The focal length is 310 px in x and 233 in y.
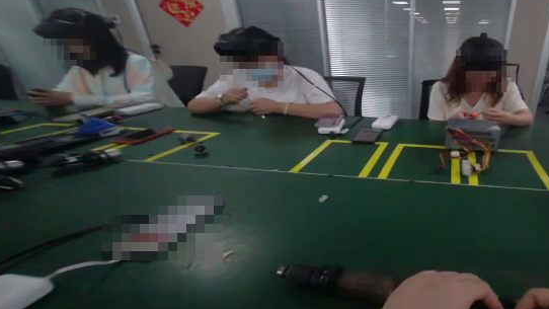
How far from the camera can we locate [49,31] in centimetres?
172.7

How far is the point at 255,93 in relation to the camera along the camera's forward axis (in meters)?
1.384

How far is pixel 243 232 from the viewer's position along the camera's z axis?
1.992ft

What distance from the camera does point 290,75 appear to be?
136.9 centimetres

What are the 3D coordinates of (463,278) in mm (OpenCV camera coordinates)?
(192, 181, 300)

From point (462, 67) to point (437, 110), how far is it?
0.289 metres

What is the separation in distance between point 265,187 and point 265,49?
84.6cm

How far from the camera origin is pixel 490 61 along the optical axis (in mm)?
940

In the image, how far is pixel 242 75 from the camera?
1289 mm

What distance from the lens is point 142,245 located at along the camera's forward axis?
59.1cm

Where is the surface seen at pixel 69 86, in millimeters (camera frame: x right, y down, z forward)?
(-1011, -497, 2210)

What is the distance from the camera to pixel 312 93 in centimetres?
131.5

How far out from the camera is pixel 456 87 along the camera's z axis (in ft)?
3.602

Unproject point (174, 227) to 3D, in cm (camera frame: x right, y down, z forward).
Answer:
(-14.4, 15.3, 61.8)

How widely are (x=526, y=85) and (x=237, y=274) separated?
2772mm
